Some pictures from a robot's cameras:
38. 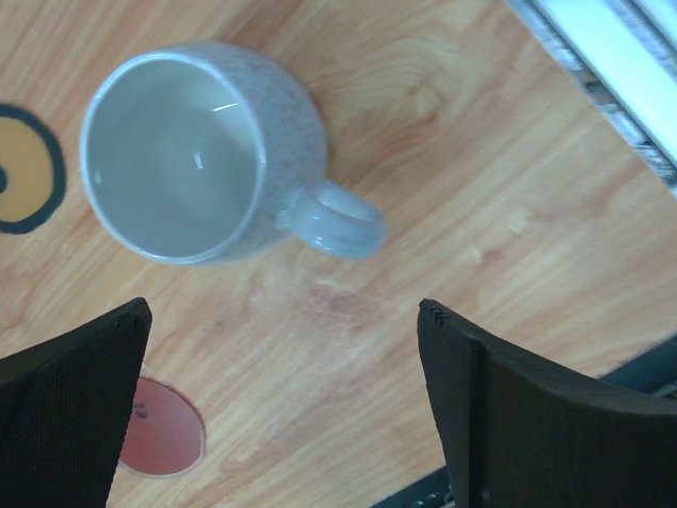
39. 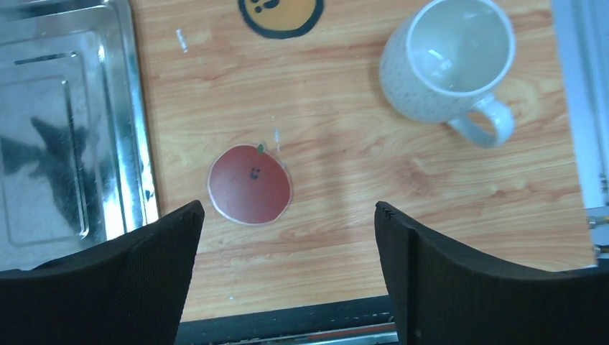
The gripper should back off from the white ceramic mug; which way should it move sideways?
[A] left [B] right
[A]
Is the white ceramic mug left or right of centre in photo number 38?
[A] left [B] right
[A]
